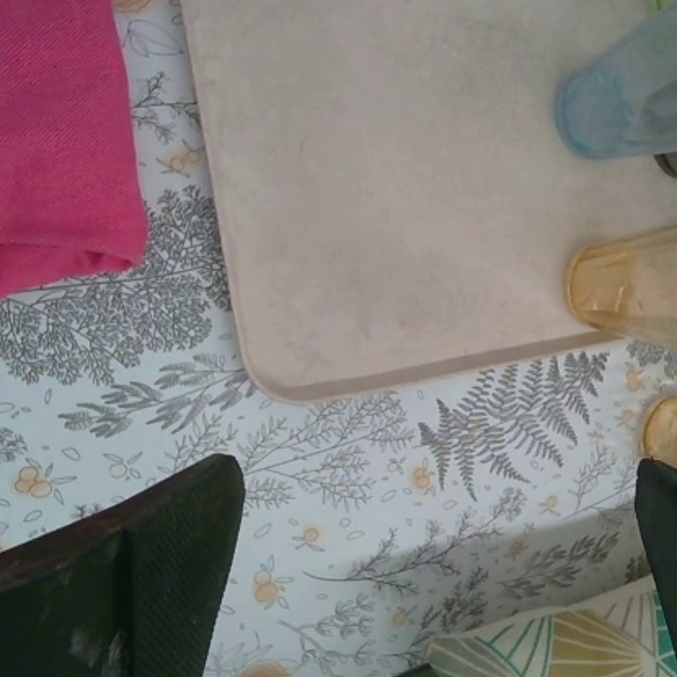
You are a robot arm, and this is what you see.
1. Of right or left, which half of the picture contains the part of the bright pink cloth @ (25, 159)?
Left.
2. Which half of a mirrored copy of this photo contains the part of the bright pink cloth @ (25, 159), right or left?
Right.
